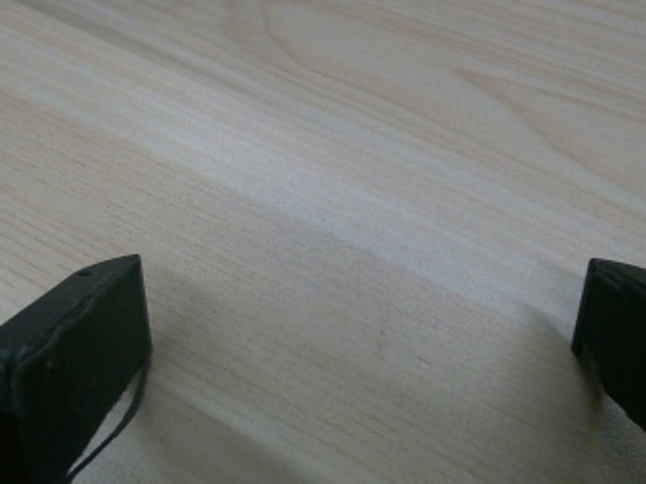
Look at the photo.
1. At what distance from the camera does the spot at (410, 436) appear?
(A) 2.1 in (B) 1.3 in (C) 3.5 in (D) 5.8 in
(C)
2. Find the real distance, not the image one, between the spot at (636, 438) and the spot at (630, 216).
(A) 2.1 in (B) 15.6 in (C) 4.1 in (D) 8.1 in
(A)
3. The spot at (540, 53) to the spot at (410, 436), how far?
(A) 4.9 in (B) 16.3 in (C) 2.6 in (D) 8.9 in
(A)
4. Is the camera more than 8 in away from the spot at (540, 53)?
(A) No (B) Yes
(A)
5. In this picture, how far from the camera is the spot at (604, 128)?
(A) 3.3 in (B) 4.9 in
(B)
